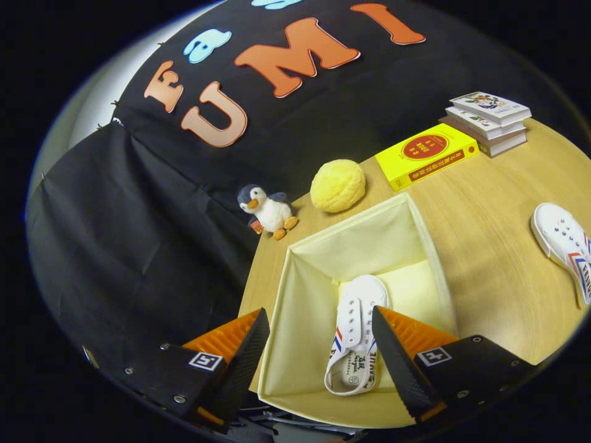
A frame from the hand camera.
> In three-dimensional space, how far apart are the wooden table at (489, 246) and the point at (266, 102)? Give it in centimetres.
Measured point to point, the wooden table at (489, 246) and the point at (266, 102) are 81.8 centimetres apart.
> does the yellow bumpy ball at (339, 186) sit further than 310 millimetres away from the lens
yes
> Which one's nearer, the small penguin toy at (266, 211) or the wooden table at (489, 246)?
Between the wooden table at (489, 246) and the small penguin toy at (266, 211), the nearer to the camera turns out to be the wooden table.
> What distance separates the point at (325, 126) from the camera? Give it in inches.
From the lens, the point at (325, 126) is about 26.4 inches away.
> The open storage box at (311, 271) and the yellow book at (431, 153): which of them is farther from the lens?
Between the open storage box at (311, 271) and the yellow book at (431, 153), the object deeper in the scene is the yellow book.
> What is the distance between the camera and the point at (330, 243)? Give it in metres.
The point at (330, 243) has a depth from the camera of 0.281 metres.
